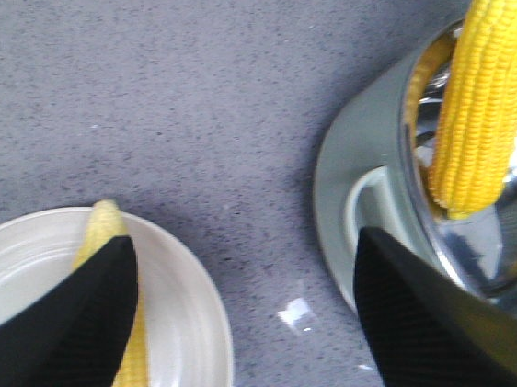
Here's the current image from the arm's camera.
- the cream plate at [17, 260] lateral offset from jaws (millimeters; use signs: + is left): 144
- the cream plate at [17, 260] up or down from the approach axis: down
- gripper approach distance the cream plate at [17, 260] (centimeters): 15
